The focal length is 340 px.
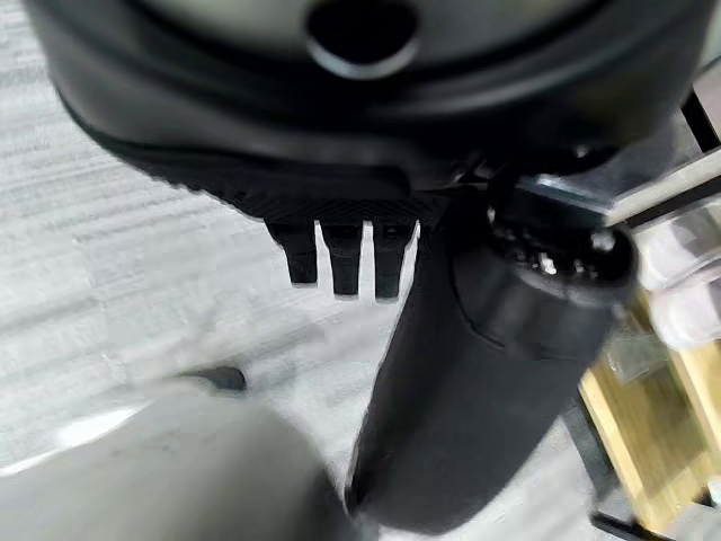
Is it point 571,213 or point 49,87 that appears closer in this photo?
point 571,213

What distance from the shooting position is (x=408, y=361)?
0.197 ft

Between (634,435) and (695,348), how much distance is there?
0.252m

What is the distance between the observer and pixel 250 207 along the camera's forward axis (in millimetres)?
83

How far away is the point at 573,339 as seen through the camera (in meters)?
0.048

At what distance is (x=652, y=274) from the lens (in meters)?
0.402

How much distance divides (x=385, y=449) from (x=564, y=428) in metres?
0.759

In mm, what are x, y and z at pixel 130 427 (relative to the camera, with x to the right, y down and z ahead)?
(-97, 56, 135)

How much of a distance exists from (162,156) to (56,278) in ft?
1.856

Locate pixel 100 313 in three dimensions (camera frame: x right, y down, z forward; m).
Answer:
(-0.379, 0.041, 0.470)

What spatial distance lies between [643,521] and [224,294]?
796 millimetres

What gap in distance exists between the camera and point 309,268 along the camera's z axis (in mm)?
157

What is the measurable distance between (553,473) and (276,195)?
79.0cm

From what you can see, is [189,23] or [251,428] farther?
[251,428]

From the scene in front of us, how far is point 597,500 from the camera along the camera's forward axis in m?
0.677

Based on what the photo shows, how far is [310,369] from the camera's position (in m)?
0.540

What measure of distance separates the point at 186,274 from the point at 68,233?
0.159 metres

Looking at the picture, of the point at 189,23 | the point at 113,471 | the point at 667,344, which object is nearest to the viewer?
the point at 189,23

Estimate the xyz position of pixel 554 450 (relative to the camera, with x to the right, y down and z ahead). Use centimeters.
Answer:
(34.6, 32.3, 66.5)

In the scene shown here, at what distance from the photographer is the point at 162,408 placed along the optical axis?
14.5 centimetres

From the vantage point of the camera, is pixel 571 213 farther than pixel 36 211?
No

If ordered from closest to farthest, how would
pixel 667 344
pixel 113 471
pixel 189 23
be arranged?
pixel 189 23 < pixel 113 471 < pixel 667 344

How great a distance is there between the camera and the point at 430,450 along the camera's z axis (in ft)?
0.204
